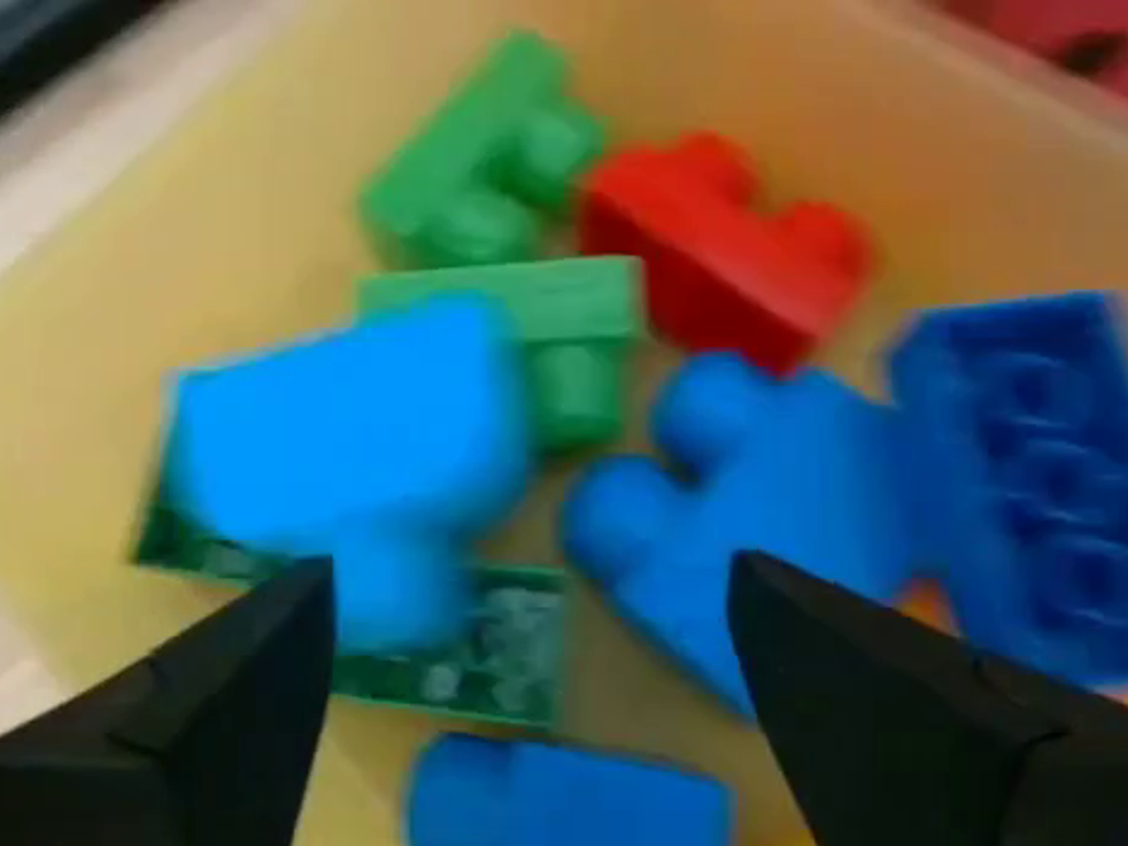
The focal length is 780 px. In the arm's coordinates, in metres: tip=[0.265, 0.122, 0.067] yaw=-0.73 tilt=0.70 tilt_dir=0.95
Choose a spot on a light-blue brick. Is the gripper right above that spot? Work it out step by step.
Light-blue brick: at (365, 459)
Going straight down, the gripper lands at: (530, 626)
Error right in the image ≈ -0.027 m
Error up in the image ≈ 0.026 m
Image right, in the arm's axes = (cos(yaw), sin(yaw)) = (cos(-0.73), sin(-0.73)) = (0.745, -0.667)
Image up, in the arm's axes = (-sin(yaw), cos(yaw)) = (0.667, 0.745)
Move = error right × image right + error up × image up = -0.027 × (0.745, -0.667) + 0.026 × (0.667, 0.745) = (-0.003, 0.037) m
Goal = tip + move = (0.265, 0.122) + (-0.003, 0.037) = (0.262, 0.159) m
Distance to move = √((-0.003)² + 0.037²) = 0.037 m
Lined up (within 0.02 m)? 0.037 ≥ 0.02, so no
